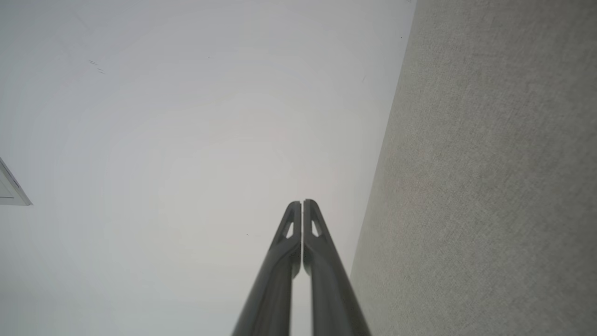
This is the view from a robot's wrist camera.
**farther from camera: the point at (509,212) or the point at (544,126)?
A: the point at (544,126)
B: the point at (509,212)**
B

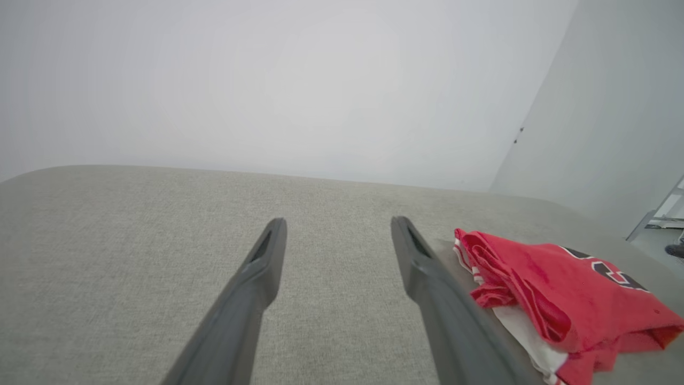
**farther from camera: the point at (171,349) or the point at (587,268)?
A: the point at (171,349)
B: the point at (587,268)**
B

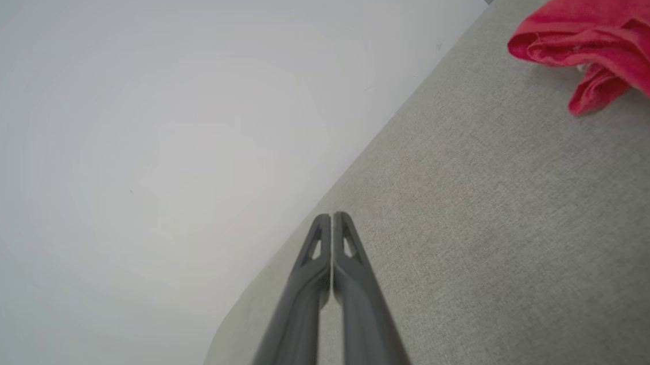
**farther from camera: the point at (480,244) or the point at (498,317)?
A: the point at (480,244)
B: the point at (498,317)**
A

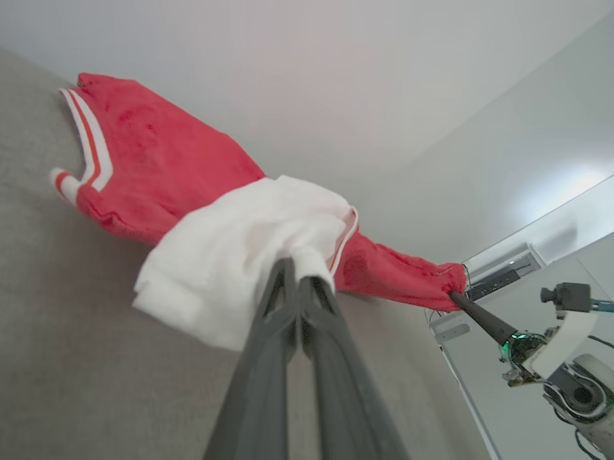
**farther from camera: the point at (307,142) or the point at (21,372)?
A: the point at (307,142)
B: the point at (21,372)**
A

